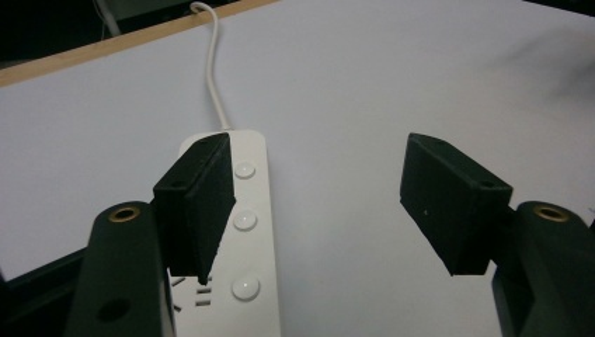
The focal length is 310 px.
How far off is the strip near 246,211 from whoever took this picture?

199 mm

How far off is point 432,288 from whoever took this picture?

194 mm

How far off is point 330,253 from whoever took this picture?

211 mm

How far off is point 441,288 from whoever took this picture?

194 mm

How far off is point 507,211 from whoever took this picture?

75 mm

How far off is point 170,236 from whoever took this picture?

78 mm

